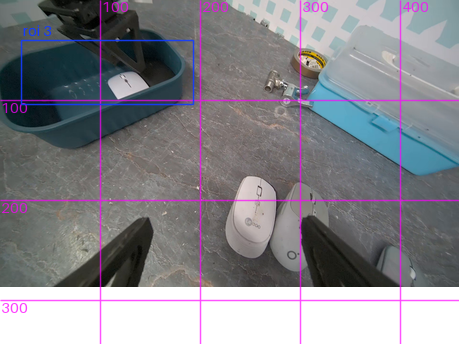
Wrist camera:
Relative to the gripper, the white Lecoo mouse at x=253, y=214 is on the right.
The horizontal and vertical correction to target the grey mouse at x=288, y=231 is 76 millimetres to the right and 98 millimetres down.
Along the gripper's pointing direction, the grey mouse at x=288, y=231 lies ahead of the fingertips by 69 millimetres.
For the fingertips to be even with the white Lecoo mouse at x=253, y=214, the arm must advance 84 millimetres.
